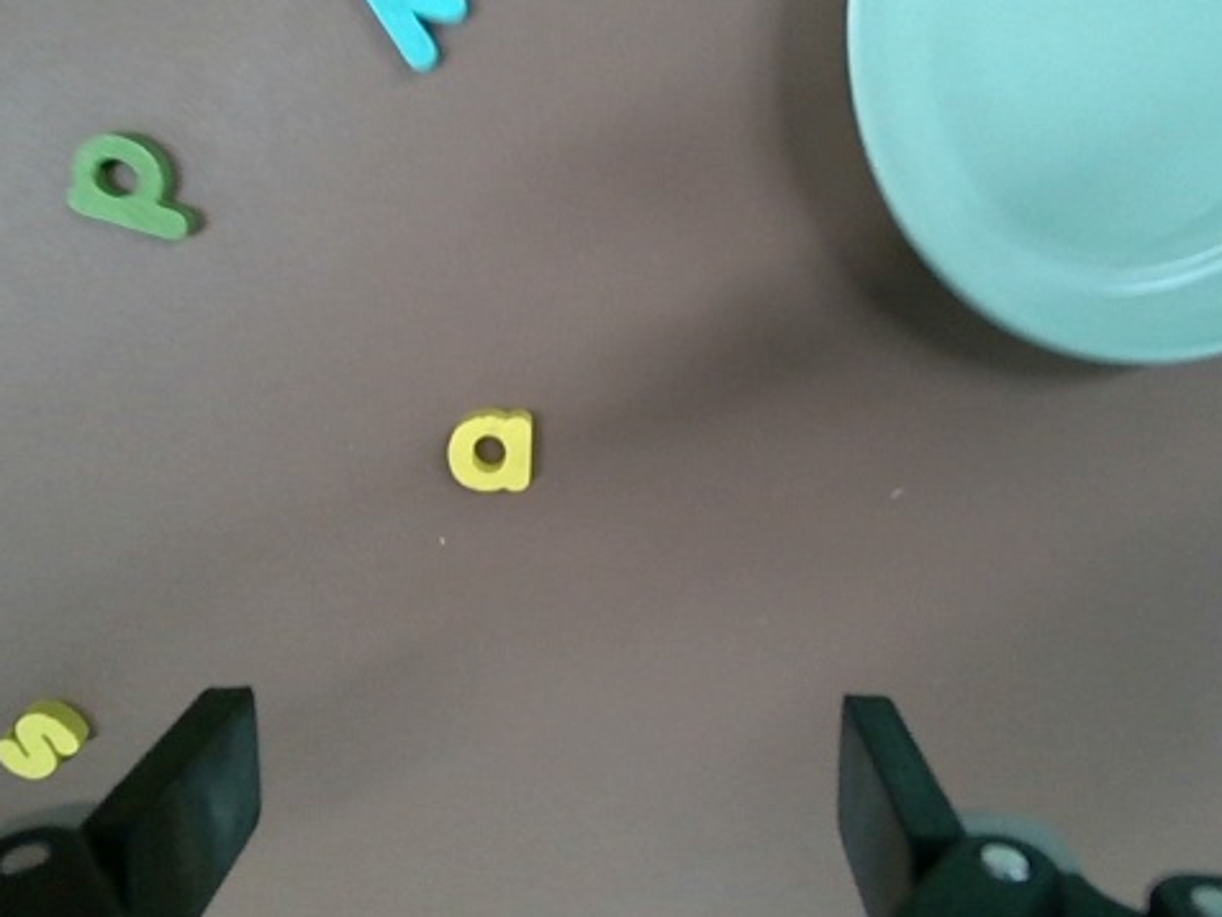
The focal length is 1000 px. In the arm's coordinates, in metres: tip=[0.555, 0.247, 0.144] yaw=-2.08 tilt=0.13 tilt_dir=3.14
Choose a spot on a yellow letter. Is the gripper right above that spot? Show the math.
Yellow letter: at (494, 450)
Going straight down, the gripper lands at: (552, 437)
Gap right in the picture: about -0.019 m
Gap up in the picture: about -0.004 m
Picture right, in the arm's axes = (cos(yaw), sin(yaw)) = (cos(-2.08), sin(-2.08)) = (-0.487, -0.873)
Picture up, in the arm's axes = (-sin(yaw), cos(yaw)) = (0.873, -0.487)
Move = gap right * picture right + gap up * picture up = -0.019 * (-0.487, -0.873) + (-0.004) * (0.873, -0.487) = (0.006, 0.019) m
New position = tip + move = (0.555, 0.247) + (0.006, 0.019) = (0.561, 0.266) m
Length of the move = sqrt(0.006^2 + 0.019^2) = 0.01992 m
Lined up (within 0.02 m)? 0.01992 < 0.02, so yes
